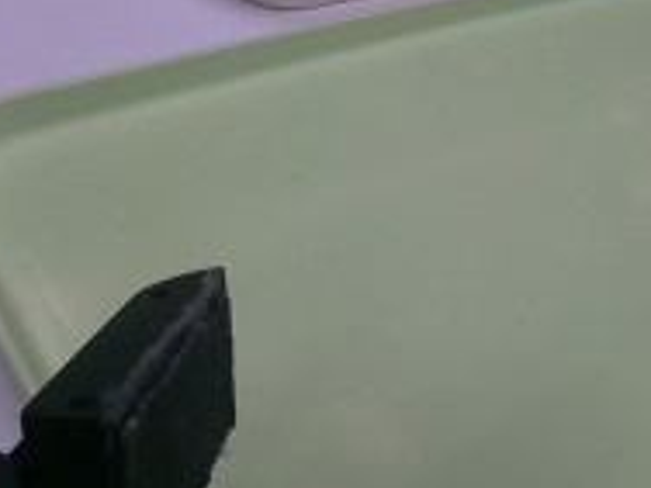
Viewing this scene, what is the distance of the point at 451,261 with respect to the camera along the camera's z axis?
8.78 inches

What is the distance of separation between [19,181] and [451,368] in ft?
0.449

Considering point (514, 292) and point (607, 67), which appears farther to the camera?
point (607, 67)

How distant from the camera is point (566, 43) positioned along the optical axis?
1.080 feet

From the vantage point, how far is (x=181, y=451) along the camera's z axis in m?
0.079

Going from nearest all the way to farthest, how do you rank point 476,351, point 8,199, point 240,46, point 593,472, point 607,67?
point 593,472
point 476,351
point 8,199
point 240,46
point 607,67

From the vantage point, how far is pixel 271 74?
28.4cm

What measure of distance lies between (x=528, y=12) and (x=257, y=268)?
20.8 cm

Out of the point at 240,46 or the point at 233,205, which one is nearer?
the point at 233,205

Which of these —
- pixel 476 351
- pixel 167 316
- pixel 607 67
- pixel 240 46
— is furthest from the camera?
pixel 607 67

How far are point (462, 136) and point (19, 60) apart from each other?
16.0 cm

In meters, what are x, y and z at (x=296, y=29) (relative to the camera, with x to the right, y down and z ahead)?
(-0.010, -0.081, 0.289)

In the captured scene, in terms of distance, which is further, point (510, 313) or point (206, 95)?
point (206, 95)

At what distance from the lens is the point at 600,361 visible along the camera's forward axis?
20.0 centimetres

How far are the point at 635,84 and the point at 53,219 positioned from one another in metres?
0.234

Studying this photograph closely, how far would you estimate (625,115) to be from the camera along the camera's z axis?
0.955ft

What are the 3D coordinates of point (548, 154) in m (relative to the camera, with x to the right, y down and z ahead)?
(0.082, -0.033, 0.268)

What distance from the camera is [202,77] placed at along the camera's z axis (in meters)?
0.271

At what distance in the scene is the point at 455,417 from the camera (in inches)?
7.20

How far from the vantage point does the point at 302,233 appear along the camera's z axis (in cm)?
22.7

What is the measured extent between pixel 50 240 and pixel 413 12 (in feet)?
0.579

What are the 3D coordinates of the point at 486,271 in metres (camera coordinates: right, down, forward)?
(0.048, 0.008, 0.221)
